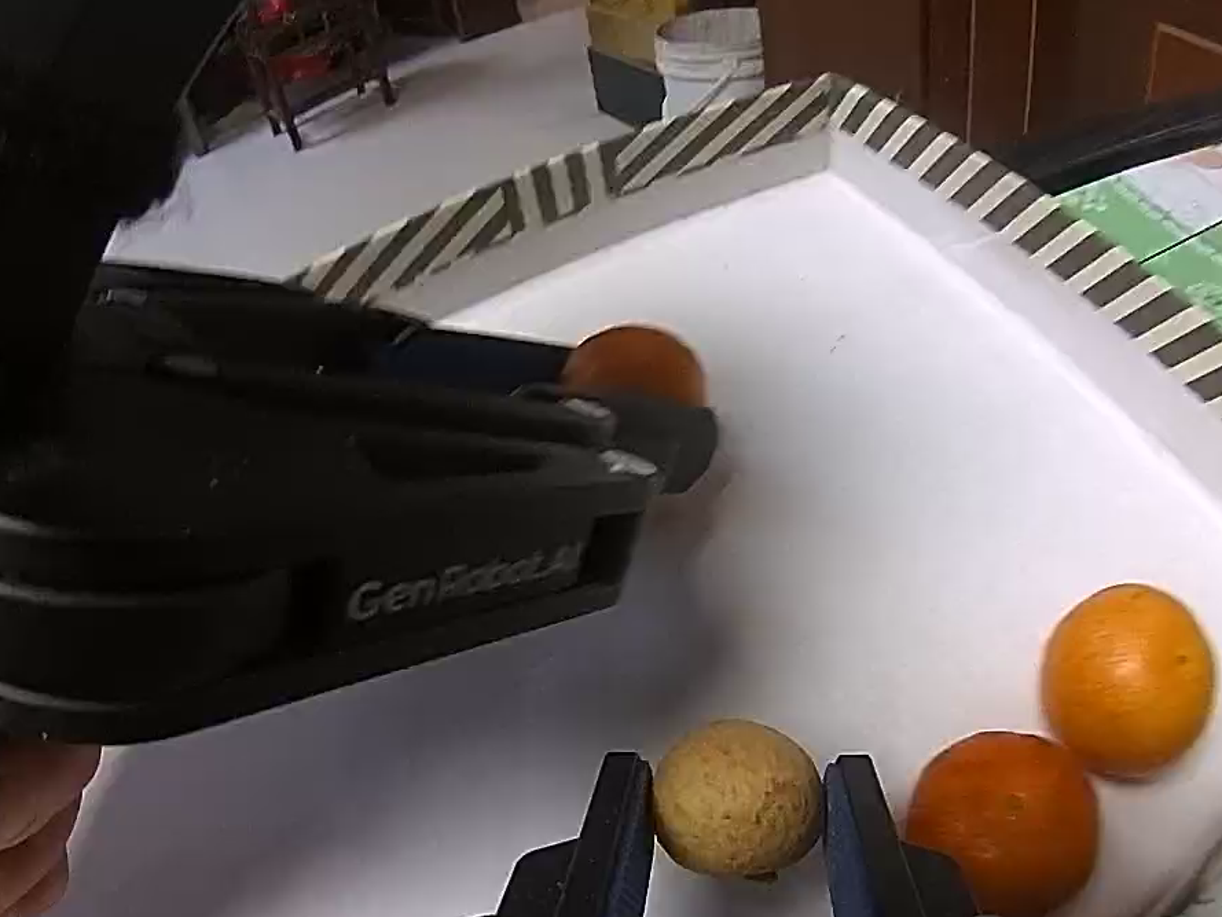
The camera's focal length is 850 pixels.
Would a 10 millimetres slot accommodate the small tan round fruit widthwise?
No.

